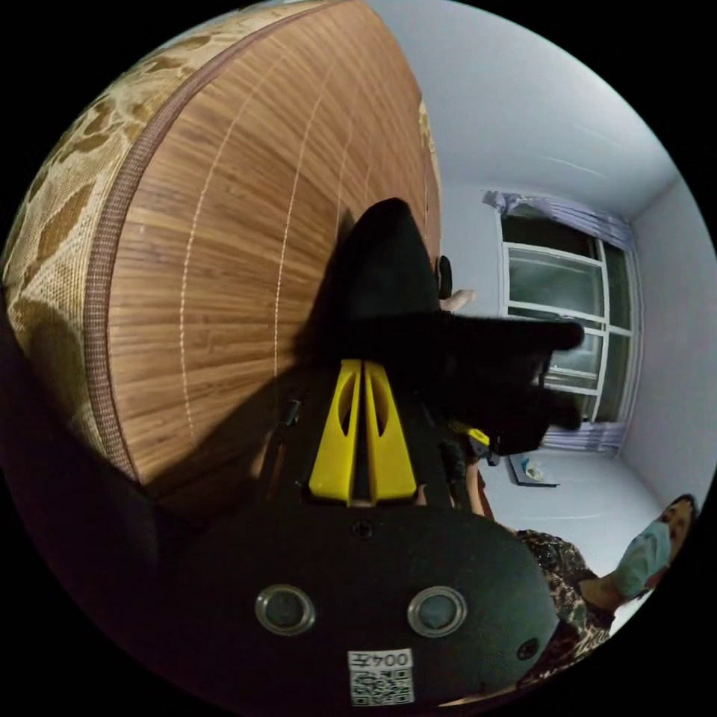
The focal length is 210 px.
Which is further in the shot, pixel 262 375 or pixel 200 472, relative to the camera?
pixel 262 375

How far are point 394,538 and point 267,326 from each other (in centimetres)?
15.2

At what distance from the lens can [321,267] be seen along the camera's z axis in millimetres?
198

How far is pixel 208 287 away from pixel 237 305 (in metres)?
0.02

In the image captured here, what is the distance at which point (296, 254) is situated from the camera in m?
0.16

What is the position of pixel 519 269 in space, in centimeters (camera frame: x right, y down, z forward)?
(197.9, -121.6, 205.7)

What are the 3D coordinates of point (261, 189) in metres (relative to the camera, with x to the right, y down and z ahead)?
(-0.072, -0.123, 0.106)

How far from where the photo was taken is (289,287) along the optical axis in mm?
162

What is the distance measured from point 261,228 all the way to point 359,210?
189 mm

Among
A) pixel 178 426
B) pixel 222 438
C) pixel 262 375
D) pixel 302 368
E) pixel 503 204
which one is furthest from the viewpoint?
pixel 503 204

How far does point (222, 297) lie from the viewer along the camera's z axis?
10.8 centimetres

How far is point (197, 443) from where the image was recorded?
0.10m

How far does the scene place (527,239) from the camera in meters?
1.93

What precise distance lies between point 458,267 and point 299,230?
2569mm

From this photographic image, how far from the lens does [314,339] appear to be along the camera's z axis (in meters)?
0.21

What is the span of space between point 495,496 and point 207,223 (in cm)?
235.4

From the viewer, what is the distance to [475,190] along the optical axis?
1.91 m

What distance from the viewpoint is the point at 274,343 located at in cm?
15.9

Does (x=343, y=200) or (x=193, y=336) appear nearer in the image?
(x=193, y=336)

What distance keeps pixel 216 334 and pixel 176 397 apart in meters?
0.04

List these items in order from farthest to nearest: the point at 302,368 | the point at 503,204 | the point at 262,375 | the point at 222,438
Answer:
the point at 503,204 → the point at 302,368 → the point at 262,375 → the point at 222,438

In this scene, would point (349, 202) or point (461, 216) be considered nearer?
point (349, 202)

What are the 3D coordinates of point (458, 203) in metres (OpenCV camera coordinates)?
(1.202, -2.030, 2.009)
